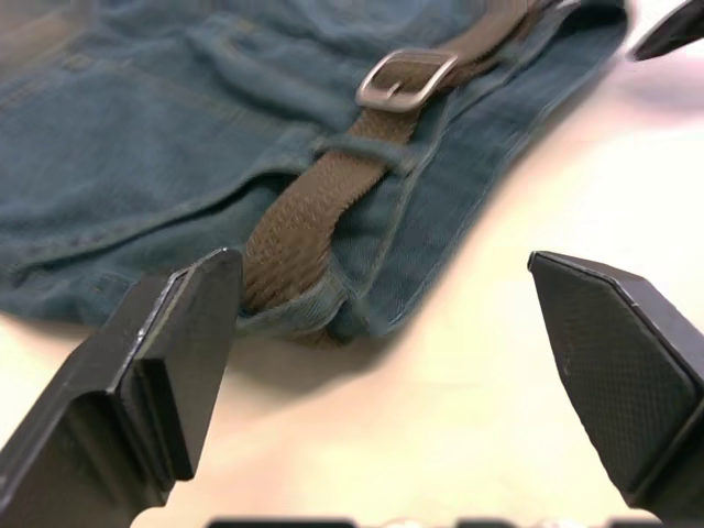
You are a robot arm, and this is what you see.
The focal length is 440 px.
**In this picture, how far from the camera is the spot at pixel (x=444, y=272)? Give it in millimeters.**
The z-distance from the camera to the spot at pixel (x=444, y=272) is 189 mm.

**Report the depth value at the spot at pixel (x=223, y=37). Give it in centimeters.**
The spot at pixel (x=223, y=37) appears at a camera distance of 28.8 cm.

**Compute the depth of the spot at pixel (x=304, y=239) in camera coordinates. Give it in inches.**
From the lens, the spot at pixel (x=304, y=239) is about 6.0 in away.

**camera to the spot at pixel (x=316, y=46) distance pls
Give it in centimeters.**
The spot at pixel (x=316, y=46) lies at roughly 27.9 cm from the camera.

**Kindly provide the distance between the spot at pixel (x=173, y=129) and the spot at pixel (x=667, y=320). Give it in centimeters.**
The distance of the spot at pixel (x=173, y=129) from the spot at pixel (x=667, y=320) is about 24.7 cm.

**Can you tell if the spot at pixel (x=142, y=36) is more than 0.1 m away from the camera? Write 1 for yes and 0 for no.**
1

